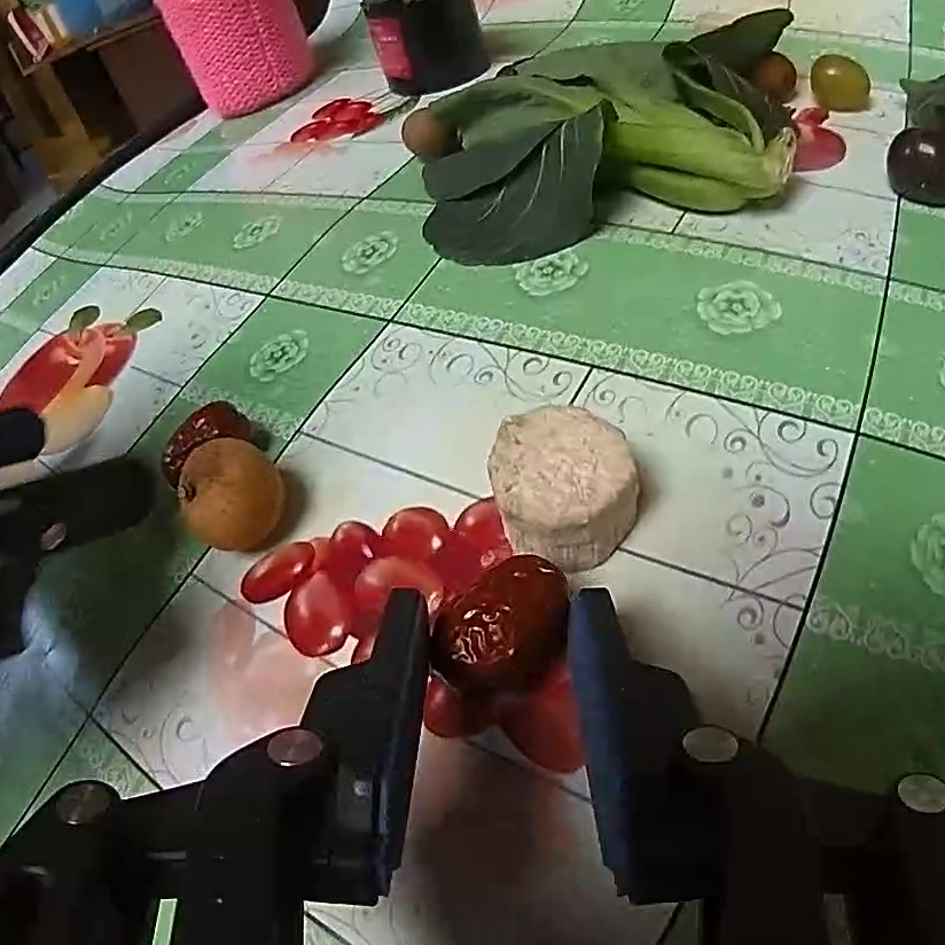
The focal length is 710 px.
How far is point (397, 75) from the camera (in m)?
0.34
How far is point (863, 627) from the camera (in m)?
0.12
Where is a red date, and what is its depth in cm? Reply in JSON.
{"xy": [501, 626], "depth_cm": 12.1}
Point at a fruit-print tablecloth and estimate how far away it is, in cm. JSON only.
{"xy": [824, 328], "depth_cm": 16.9}
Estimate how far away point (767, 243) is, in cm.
19.6
